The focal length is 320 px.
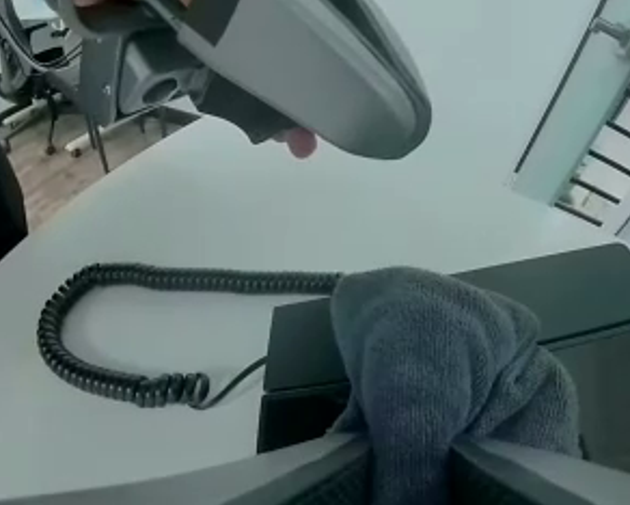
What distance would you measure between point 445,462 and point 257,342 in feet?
0.394

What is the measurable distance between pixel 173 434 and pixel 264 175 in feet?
0.725

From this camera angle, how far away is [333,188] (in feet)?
0.974

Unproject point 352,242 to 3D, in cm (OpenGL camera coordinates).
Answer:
(2.8, 0.7, -24.8)

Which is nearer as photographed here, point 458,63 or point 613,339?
point 613,339

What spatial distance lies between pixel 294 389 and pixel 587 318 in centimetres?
13.1

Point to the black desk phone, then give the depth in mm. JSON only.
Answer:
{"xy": [581, 314], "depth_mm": 106}

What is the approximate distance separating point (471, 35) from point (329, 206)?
130.2cm

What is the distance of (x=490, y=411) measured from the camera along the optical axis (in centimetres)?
9.2

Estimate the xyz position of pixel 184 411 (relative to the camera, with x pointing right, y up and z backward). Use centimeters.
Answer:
(-6.5, -7.4, -14.9)

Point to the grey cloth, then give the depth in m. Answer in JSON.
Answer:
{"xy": [439, 363], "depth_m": 0.095}

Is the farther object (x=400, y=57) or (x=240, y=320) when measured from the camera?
(x=240, y=320)

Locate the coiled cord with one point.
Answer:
(55, 331)

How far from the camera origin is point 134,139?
1919 millimetres

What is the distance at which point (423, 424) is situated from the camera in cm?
9.0

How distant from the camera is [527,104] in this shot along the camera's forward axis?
1133mm

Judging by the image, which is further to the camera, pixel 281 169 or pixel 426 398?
pixel 281 169

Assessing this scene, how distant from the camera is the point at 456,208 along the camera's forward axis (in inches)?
11.86

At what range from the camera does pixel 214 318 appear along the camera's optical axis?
0.189 metres

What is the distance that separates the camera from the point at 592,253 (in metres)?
0.123
